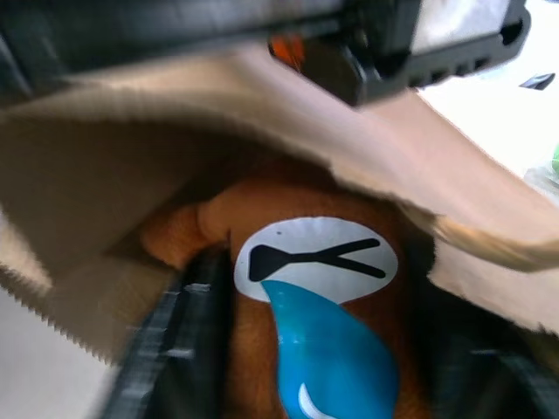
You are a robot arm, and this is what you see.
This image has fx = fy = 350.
From the lens, the brown plush toy seen at (314, 288) is about 7.3 cm away.
The z-distance from the camera to point (208, 394) is 6.9 cm.
The distance separating point (237, 273) and the brown plush toy seen at (314, 288) is roughly 1.8 cm.
The photo places point (384, 301) at a depth of 7.1 cm.
The estimated distance from point (268, 291) to point (286, 377) is 1.7 cm.
The camera depth at point (286, 377) is 6.8 cm.
The estimated distance from point (381, 367) to point (208, 394) is 3.5 cm.
